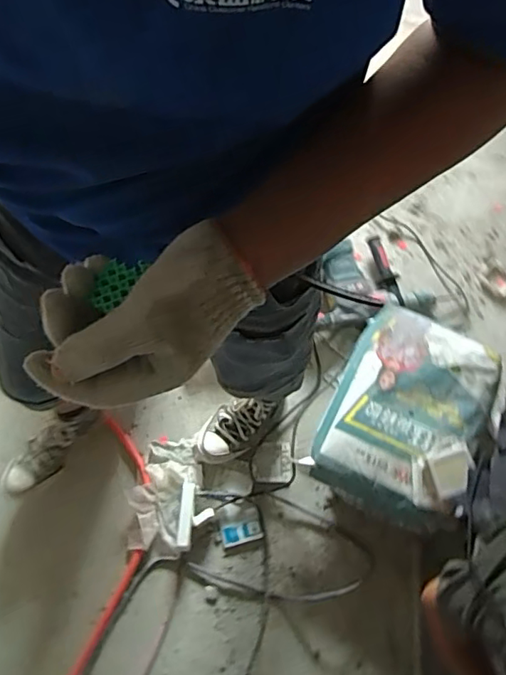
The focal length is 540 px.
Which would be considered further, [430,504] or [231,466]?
[231,466]

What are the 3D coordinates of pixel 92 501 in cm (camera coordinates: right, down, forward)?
(-35.5, 35.9, 124.3)

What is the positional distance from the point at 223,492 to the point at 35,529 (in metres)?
0.416

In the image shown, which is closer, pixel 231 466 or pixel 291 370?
pixel 291 370

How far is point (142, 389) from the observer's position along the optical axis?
331 millimetres

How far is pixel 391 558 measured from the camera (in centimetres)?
122.1

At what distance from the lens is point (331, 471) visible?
1.130m

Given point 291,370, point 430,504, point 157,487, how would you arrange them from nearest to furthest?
point 291,370
point 430,504
point 157,487

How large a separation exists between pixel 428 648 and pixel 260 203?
1.195m

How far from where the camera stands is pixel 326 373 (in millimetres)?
1366

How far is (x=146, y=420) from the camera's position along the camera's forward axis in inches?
52.30

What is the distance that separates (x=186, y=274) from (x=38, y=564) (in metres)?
1.123

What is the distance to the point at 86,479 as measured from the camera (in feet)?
4.126

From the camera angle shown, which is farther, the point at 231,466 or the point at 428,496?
the point at 231,466

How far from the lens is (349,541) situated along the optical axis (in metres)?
1.242

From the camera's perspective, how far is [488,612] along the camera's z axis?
0.744 metres

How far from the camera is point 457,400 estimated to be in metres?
1.179

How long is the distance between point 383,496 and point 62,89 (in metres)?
1.019

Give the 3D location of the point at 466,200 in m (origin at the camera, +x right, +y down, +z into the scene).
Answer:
(0.667, -0.431, 1.658)

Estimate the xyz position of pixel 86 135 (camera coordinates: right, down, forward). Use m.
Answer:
(-0.095, -0.116, 0.304)

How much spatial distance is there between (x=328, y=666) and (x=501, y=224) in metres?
1.261

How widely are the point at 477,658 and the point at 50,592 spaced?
2.721ft

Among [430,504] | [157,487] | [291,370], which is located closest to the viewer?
[291,370]
